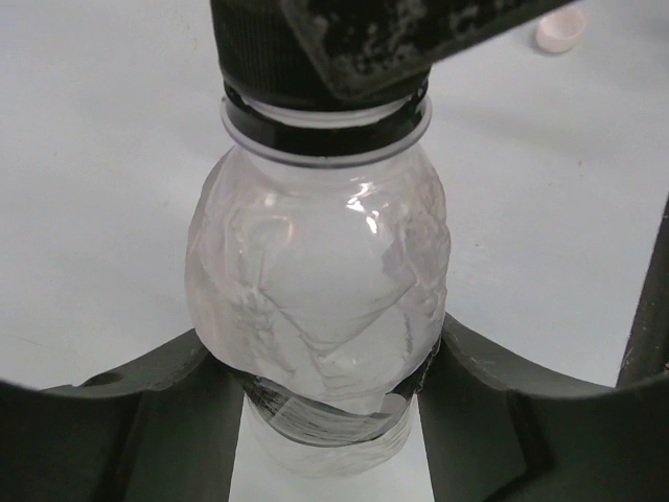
Q1. Say the depth of the spot at (640, 24). Answer in mm. Just the number.
A1. 300

Q2. What is the distance between the camera and the spot at (389, 178) in mm? Just the number.
A2. 72

Q3. Kindly provide the distance between the spot at (389, 178) and the spot at (640, 24). Answer in mm. Just the number.
A3. 350

Q4. The spot at (625, 398) and the spot at (239, 129): which is further from the camera?
A4. spot at (239, 129)

